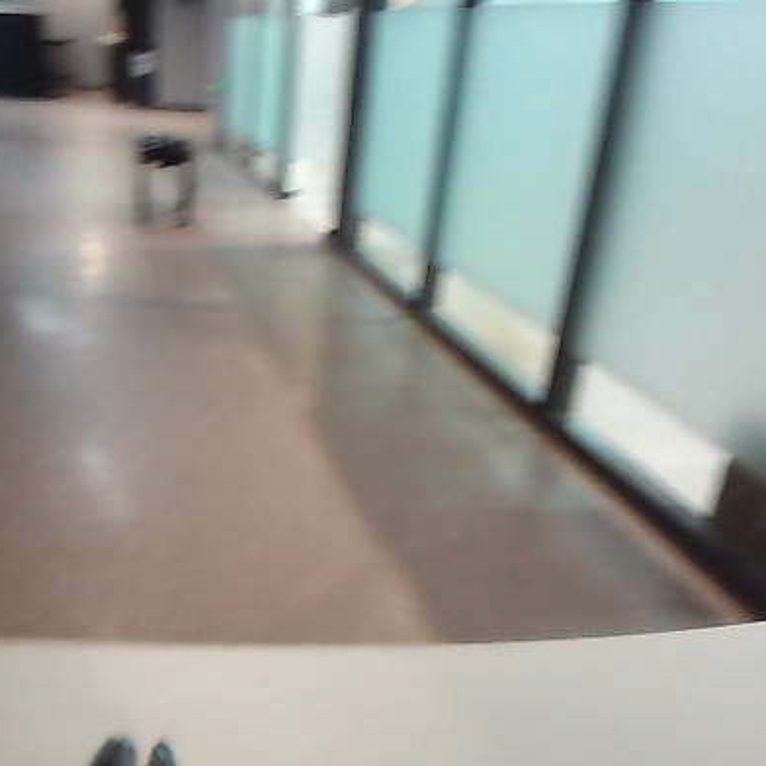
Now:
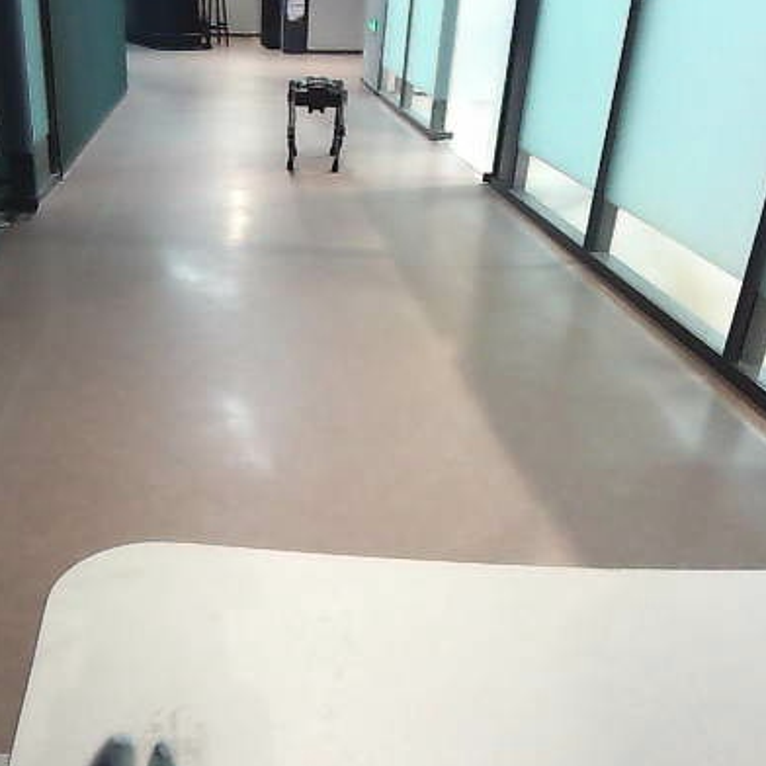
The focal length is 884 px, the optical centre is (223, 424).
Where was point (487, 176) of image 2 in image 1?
[328, 235]
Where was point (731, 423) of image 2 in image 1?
[548, 468]
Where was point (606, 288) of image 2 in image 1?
[436, 342]
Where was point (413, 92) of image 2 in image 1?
[255, 153]
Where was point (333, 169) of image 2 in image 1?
[181, 223]
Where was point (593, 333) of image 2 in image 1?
[425, 384]
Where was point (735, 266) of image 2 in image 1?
[552, 323]
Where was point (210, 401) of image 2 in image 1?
[62, 457]
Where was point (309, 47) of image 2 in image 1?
[155, 103]
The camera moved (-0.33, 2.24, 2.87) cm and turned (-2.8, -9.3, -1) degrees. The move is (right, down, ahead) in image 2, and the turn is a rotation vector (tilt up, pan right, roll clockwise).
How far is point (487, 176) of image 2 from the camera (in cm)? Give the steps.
In image 1: (328, 235)
Lens distortion: small
Without the rotation = (328, 235) rotated by (2.8, 9.3, 1) degrees = (484, 185)
Shift in y = 185 - 176 = 9 px, too small to triangulate
Depth ≈ 409.8 cm
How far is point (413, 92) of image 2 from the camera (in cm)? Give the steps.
In image 1: (255, 153)
Lens distortion: small
Without the rotation = (255, 153) rotated by (2.8, 9.3, 1) degrees = (408, 101)
Shift in y = 101 - 92 = 9 px, too small to triangulate
Depth ≈ 486.8 cm
